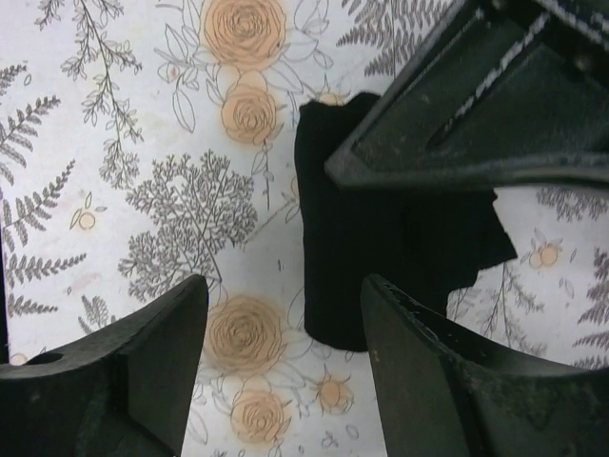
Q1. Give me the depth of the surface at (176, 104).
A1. approx. 18.9 centimetres

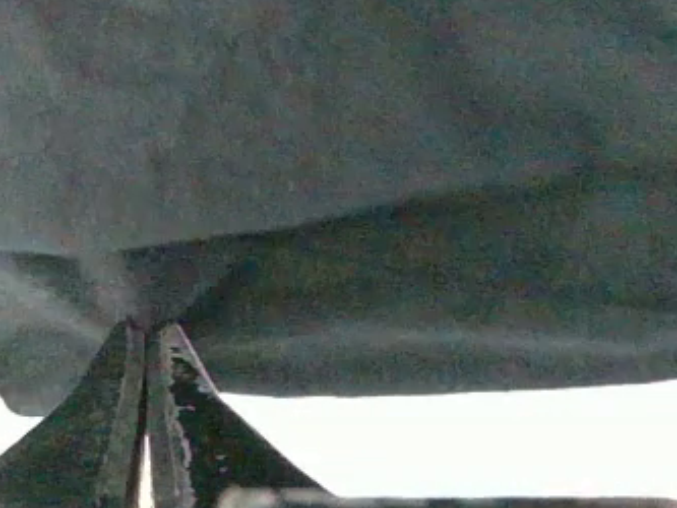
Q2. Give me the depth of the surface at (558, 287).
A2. approx. 16.7 centimetres

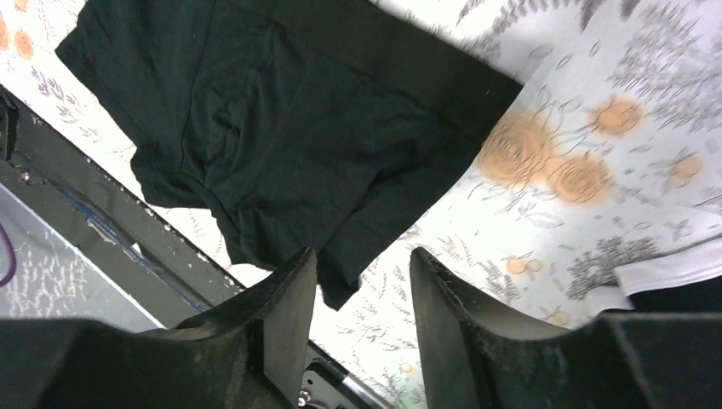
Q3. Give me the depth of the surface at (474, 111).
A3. approx. 22.4 centimetres

